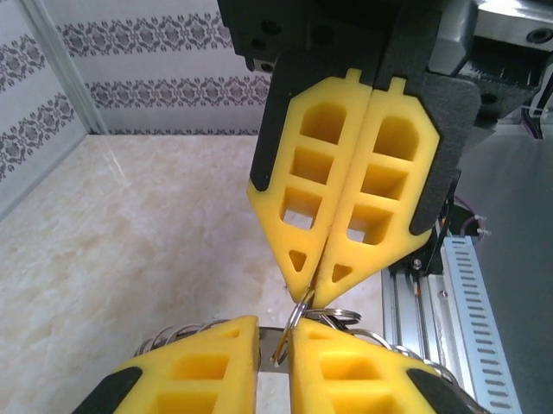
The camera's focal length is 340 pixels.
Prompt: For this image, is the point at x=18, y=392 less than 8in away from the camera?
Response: no

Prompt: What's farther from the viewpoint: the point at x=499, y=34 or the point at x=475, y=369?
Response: point at x=475, y=369

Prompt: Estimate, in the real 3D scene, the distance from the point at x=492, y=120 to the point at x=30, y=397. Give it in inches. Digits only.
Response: 21

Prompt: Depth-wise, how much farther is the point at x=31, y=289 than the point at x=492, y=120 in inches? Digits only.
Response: 16

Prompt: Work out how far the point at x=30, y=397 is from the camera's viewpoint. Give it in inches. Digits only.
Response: 16

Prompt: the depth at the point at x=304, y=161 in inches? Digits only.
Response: 4

